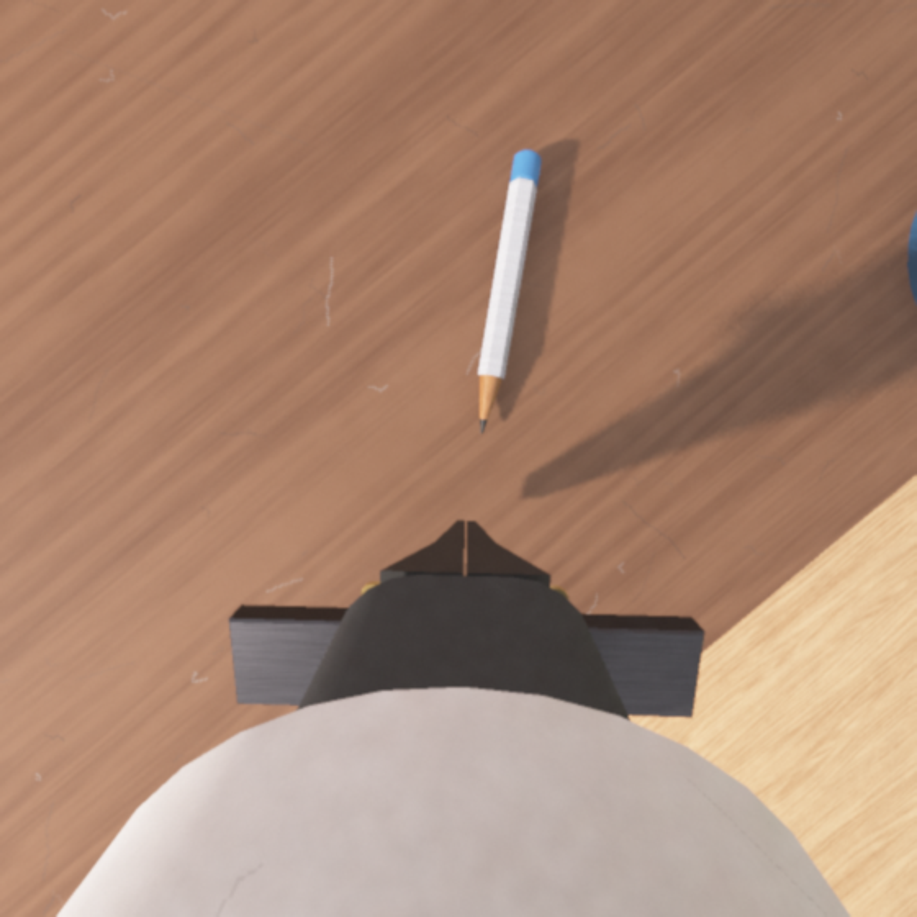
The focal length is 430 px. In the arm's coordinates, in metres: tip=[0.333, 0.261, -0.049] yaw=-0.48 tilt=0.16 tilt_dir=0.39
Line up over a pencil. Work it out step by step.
Pencil: at (508, 279)
Where the gripper would land: (462, 522)
Offset right in the picture ≈ 0.014 m
Offset up in the picture ≈ 0.090 m
Picture right, in the arm's axes = (cos(yaw), sin(yaw)) = (cos(-0.48), sin(-0.48)) = (0.887, -0.462)
Picture up, in the arm's axes = (-sin(yaw), cos(yaw)) = (0.462, 0.887)
Move = offset right · picture right + offset up · picture up = 0.014 · (0.887, -0.462) + 0.090 · (0.462, 0.887) = (0.054, 0.073) m
Goal = tip + move = (0.333, 0.261) + (0.054, 0.073) = (0.387, 0.334) m
Distance to move = √(0.054² + 0.073²) = 0.091 m
Already lined up (within 0.02 m)? 0.091 ≥ 0.02, so no
